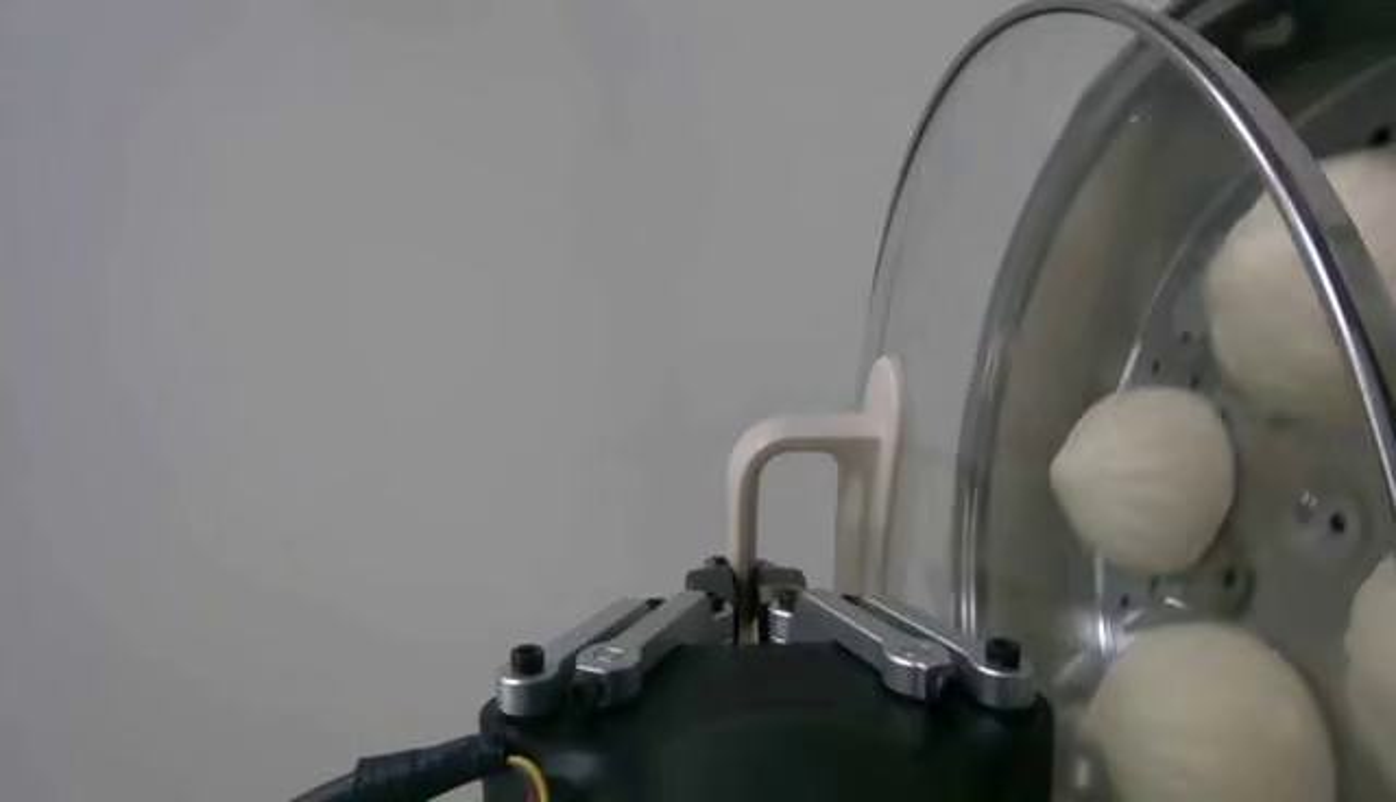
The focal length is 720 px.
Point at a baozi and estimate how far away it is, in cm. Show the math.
Pixel: (1146, 476)
Opposite edges: (1093, 550), (1205, 402)
Size in pixels = sqrt((1205 - 1093)**2 + (550 - 402)**2) = 186 px
True size ~ 7.2 cm
Depth = focal length * true size / size in pixels = 720 * 7.2 / 186 = 27.9 cm
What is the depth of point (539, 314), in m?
0.58
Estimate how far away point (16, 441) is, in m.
0.62
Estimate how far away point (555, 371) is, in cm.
58.5
